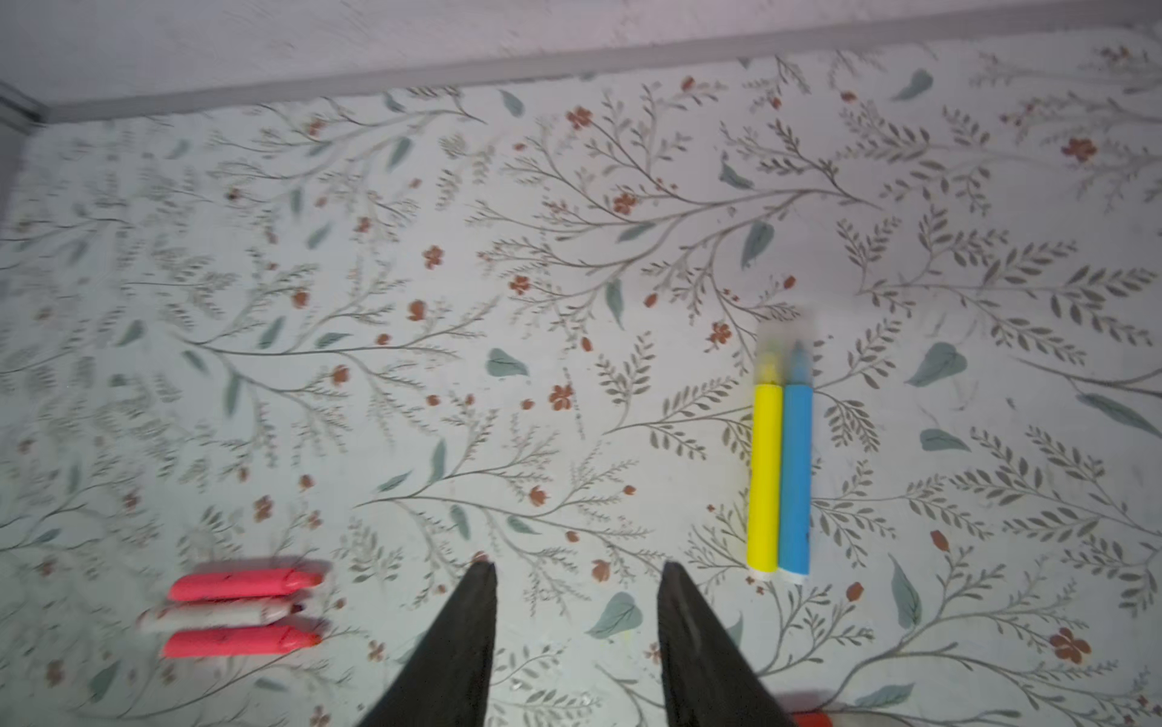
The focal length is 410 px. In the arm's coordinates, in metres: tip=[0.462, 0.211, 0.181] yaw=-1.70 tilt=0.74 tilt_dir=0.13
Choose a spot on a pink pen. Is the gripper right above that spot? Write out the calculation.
Pink pen: pixel (244, 584)
Where the gripper would land: (634, 508)
Error right in the image ≈ -0.264 m
Error up in the image ≈ -0.048 m
Image right, in the arm's axes = (cos(yaw), sin(yaw)) = (cos(-1.70), sin(-1.70)) = (-0.129, -0.992)
Image up, in the arm's axes = (-sin(yaw), cos(yaw)) = (0.992, -0.129)
Move = error right × image right + error up × image up = -0.264 × (-0.129, -0.992) + (-0.048) × (0.992, -0.129) = (-0.014, 0.268) m
Target = tip + move = (0.462, 0.211) + (-0.014, 0.268) = (0.448, 0.479) m
Length of the move = √((-0.014)² + 0.268²) = 0.268 m
Lined up (within 0.02 m)? 0.268 ≥ 0.02, so no
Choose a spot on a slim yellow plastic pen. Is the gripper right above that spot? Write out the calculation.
Slim yellow plastic pen: pixel (768, 382)
Where the gripper would land: (634, 508)
Error right in the image ≈ 0.081 m
Error up in the image ≈ 0.067 m
Image right, in the arm's axes = (cos(yaw), sin(yaw)) = (cos(-1.70), sin(-1.70)) = (-0.129, -0.992)
Image up, in the arm's axes = (-sin(yaw), cos(yaw)) = (0.992, -0.129)
Move = error right × image right + error up × image up = 0.081 × (-0.129, -0.992) + 0.067 × (0.992, -0.129) = (0.056, -0.089) m
Target = tip + move = (0.462, 0.211) + (0.056, -0.089) = (0.518, 0.122) m
Length of the move = √(0.056² + (-0.089)²) = 0.105 m
Lined up (within 0.02 m)? 0.105 ≥ 0.02, so no
